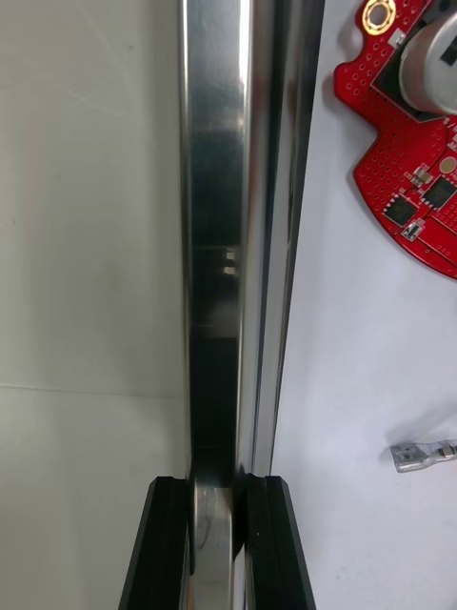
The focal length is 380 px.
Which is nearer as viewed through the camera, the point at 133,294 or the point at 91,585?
the point at 133,294

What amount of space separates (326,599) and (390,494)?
5.6 cm

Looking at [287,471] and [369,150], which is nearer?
[369,150]

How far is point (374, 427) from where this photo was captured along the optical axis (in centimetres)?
11.2

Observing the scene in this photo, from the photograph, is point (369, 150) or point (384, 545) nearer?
point (369, 150)

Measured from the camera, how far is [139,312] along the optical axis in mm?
101

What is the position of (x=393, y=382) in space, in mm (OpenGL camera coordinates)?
(49, -22, -106)

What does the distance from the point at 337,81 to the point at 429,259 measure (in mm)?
46

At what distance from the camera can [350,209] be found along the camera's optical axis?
89 millimetres

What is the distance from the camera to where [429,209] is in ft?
0.276

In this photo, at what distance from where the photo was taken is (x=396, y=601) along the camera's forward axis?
5.54 inches

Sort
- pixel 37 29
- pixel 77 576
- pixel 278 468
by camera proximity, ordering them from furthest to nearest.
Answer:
pixel 77 576
pixel 278 468
pixel 37 29

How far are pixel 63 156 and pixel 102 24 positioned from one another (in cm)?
2.8

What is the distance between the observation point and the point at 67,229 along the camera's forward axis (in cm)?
9.3

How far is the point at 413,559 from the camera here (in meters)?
0.132

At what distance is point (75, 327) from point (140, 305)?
0.020m

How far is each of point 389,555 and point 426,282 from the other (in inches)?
4.00

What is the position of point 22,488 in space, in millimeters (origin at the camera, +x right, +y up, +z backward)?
(-67, -62, -125)

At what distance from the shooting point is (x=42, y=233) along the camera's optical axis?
94 mm

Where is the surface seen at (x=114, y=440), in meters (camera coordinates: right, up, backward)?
(-0.033, -0.042, -0.117)

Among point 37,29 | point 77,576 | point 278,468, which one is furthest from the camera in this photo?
point 77,576

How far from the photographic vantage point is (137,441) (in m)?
0.116
